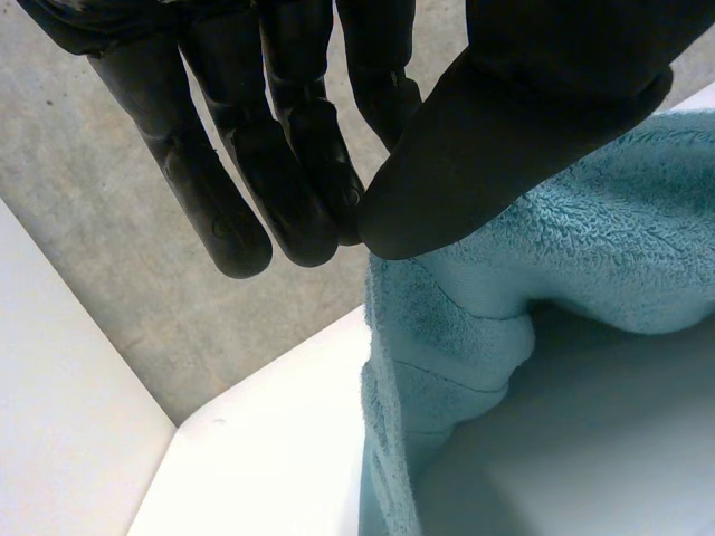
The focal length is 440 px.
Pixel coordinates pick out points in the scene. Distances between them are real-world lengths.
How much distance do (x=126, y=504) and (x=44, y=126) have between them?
493 millimetres

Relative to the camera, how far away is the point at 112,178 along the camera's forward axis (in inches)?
23.93

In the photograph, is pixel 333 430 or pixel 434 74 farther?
pixel 434 74

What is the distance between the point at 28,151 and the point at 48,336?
26.3 centimetres

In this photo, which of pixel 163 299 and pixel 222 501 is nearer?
pixel 222 501

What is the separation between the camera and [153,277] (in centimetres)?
63.5

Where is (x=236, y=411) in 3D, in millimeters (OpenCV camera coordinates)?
(-161, 184, 575)

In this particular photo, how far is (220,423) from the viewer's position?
1.853 feet

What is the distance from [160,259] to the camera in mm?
633

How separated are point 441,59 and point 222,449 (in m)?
0.620

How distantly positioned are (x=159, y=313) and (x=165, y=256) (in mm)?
85

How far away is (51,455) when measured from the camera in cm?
41.9

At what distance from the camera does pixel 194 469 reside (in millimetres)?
487

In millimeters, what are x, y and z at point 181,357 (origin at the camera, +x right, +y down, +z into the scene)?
(-265, 129, 656)

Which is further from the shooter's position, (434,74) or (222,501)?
(434,74)

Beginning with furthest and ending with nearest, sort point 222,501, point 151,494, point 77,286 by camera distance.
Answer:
point 77,286
point 151,494
point 222,501

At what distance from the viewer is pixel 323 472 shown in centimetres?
35.6

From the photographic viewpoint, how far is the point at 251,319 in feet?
2.187

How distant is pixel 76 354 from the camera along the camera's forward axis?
0.539m

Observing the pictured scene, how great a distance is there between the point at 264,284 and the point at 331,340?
0.136 meters

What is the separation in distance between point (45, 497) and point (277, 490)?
0.692 feet

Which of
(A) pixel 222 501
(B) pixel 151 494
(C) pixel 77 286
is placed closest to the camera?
(A) pixel 222 501

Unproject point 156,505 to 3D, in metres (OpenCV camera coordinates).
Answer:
(-0.215, 0.249, 0.462)
